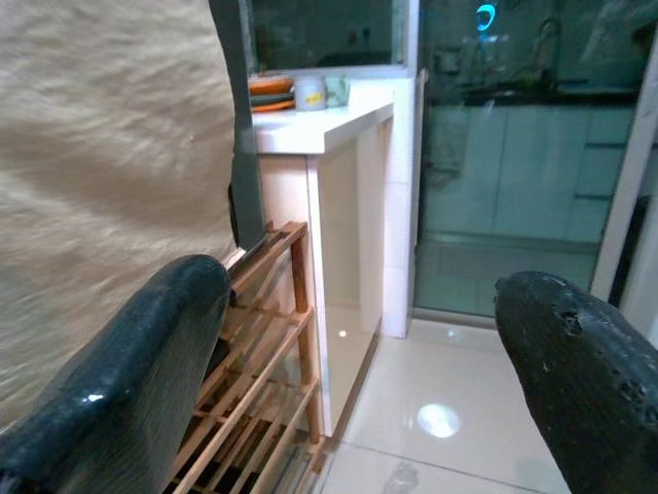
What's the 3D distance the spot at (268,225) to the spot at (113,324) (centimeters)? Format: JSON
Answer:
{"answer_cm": 69.1}
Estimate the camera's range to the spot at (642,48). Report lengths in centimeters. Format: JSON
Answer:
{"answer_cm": 104.6}
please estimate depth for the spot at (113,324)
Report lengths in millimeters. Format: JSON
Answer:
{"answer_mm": 67}
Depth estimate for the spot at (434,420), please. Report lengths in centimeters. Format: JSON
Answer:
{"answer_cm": 108.2}
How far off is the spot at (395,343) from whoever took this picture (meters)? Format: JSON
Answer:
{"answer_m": 1.369}
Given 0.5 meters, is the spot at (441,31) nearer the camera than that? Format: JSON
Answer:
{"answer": false}
